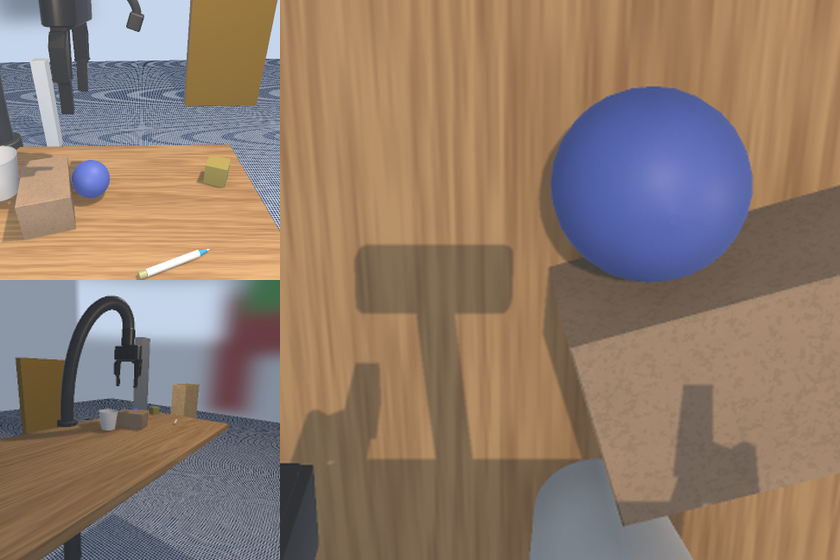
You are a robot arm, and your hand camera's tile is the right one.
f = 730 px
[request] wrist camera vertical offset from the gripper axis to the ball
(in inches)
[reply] up by 1.4 in
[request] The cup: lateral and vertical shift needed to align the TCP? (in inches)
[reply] right by 1.2 in, then down by 4.5 in
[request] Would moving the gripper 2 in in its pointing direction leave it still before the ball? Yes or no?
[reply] yes
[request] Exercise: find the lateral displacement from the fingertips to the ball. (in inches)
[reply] right by 1.4 in
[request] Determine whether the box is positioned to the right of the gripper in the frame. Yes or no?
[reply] yes
